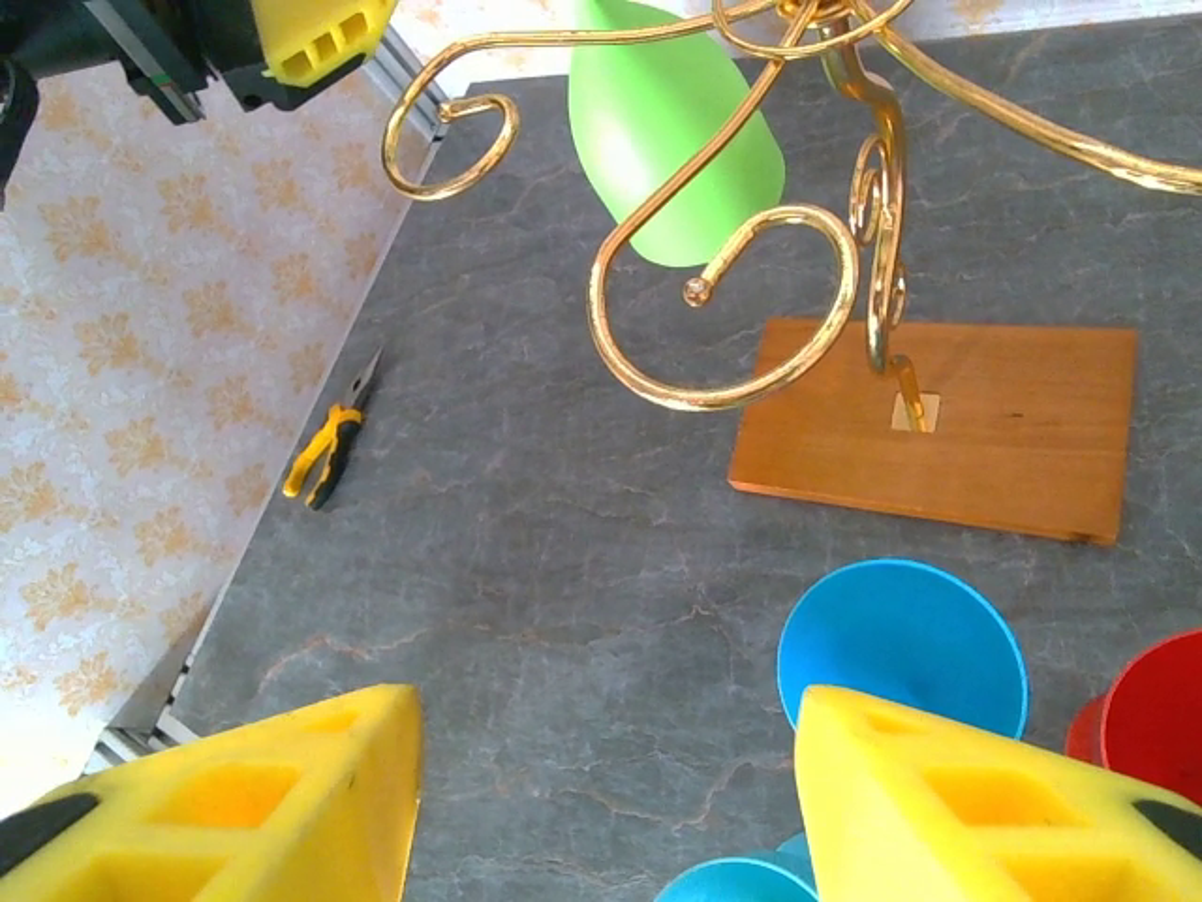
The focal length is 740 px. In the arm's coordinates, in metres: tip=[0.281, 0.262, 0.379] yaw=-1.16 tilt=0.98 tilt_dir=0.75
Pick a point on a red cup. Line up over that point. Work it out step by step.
Red cup: at (1140, 731)
Where the gripper would land: (920, 773)
Offset right in the picture: about 0.087 m
Offset up in the picture: about 0.010 m
Picture right, in the arm's axes = (cos(yaw), sin(yaw)) = (cos(-1.16), sin(-1.16)) = (0.399, -0.917)
Picture up, in the arm's axes = (-sin(yaw), cos(yaw)) = (0.917, 0.399)
Move = offset right * picture right + offset up * picture up = 0.087 * (0.399, -0.917) + 0.010 * (0.917, 0.399) = (0.044, -0.076) m
New position = tip + move = (0.281, 0.262) + (0.044, -0.076) = (0.325, 0.186) m
Length of the move = sqrt(0.044^2 + (-0.076)^2) = 0.088 m
Lined up to begin with (within 0.02 m)? 0.088 >= 0.02, so no
